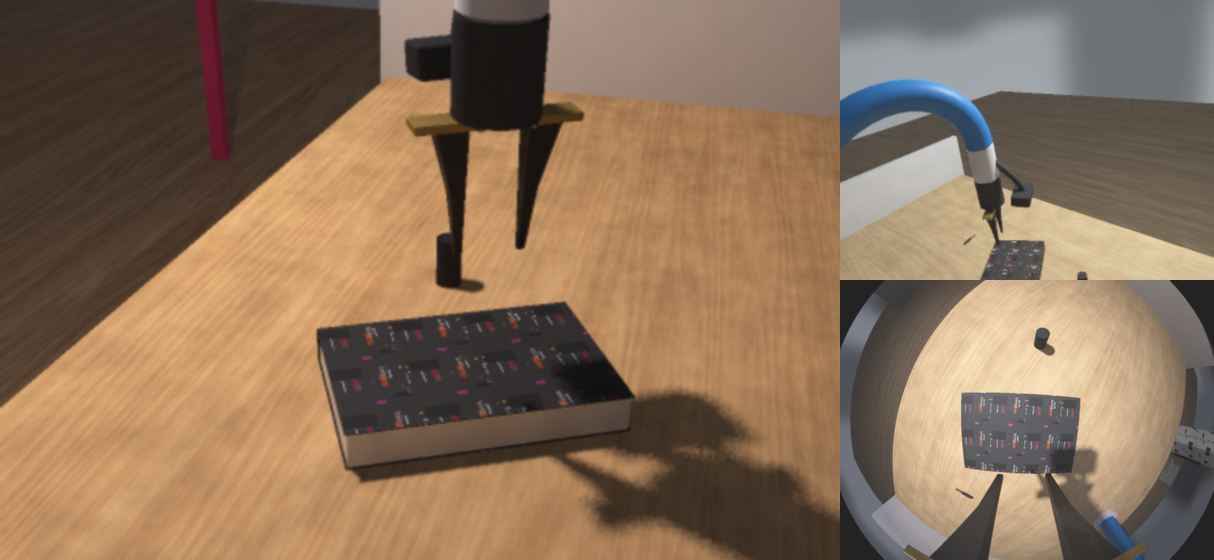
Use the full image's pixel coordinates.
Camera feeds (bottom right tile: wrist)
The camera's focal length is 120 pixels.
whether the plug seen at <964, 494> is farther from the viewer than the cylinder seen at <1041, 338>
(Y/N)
Y
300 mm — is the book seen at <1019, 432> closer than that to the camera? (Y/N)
Y
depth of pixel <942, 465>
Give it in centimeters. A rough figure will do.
Maybe 23 cm.
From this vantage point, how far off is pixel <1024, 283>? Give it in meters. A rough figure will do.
The depth is 0.18 m.
